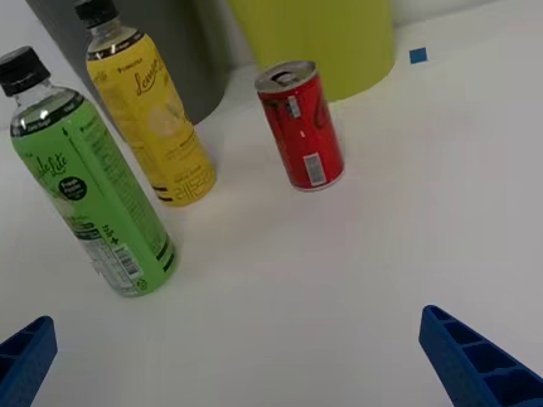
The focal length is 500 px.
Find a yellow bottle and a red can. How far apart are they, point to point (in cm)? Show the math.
Yellow bottle: at (130, 76), depth ≈ 41.6 cm
Red can: at (296, 107), depth ≈ 39.1 cm
Difference in the image plane ≈ 14.0 cm
Depth difference = 41.6 - 39.1 = 2.5 cm
Total distance = sqrt(difference in the image plane^2 + depth difference^2) = sqrt(14.0^2 + 2.5^2) = 14.2 cm
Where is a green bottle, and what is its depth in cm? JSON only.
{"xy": [64, 144], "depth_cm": 32.8}
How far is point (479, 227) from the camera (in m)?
0.34
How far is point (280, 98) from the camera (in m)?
0.39
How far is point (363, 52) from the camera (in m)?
0.53
